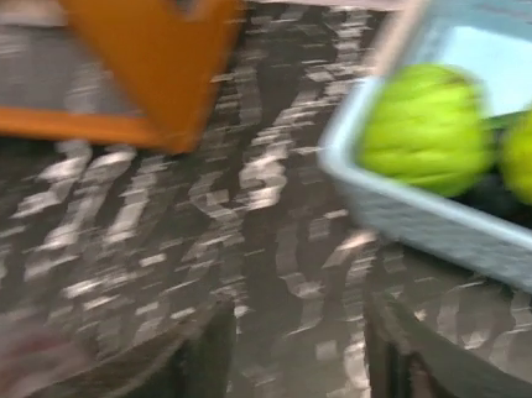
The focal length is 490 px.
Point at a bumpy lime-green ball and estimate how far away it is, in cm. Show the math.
Position in the image: (426, 140)
Edges: (373, 106), (490, 146)
Apparent span = √((490 - 373)² + (146 - 106)²) = 124 px
Physical span ≈ 6.4 cm
Distance = focal length × physical span / apparent span = 490 × 6.4 / 124 = 25.3 cm
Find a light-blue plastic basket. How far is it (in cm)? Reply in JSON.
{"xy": [521, 16], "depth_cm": 35.6}
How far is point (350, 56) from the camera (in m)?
0.395
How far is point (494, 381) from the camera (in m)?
0.076
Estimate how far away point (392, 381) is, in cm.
9.7
